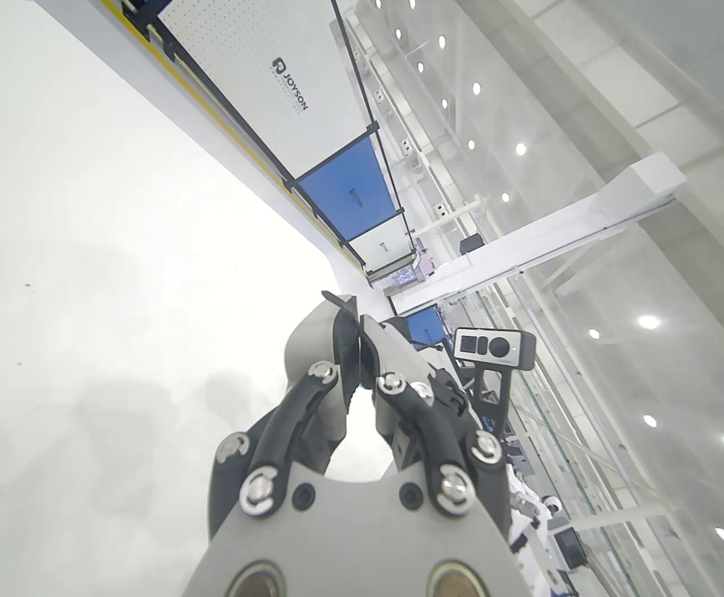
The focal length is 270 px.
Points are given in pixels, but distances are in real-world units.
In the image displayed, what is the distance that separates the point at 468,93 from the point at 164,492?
6.637 m

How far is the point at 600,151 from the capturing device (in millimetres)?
3188

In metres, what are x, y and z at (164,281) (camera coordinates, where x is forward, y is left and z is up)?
(0.244, 0.187, 0.032)

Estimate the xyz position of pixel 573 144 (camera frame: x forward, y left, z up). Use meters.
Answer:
(3.438, -2.957, 2.359)

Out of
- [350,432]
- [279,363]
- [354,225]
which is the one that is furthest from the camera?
[354,225]

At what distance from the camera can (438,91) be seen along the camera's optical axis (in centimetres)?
547.4

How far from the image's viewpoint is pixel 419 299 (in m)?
4.023

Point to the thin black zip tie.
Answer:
(329,295)

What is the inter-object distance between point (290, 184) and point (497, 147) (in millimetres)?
4257

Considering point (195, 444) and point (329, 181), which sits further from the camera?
point (329, 181)

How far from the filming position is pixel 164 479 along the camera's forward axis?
17.8 cm

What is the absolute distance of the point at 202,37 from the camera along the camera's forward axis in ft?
4.493

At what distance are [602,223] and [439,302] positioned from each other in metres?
2.125

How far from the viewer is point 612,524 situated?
4.126m

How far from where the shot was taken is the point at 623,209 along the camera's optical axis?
273.6 cm

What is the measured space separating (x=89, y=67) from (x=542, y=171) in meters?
5.291

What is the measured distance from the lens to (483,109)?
4568 mm

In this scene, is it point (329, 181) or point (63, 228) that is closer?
point (63, 228)
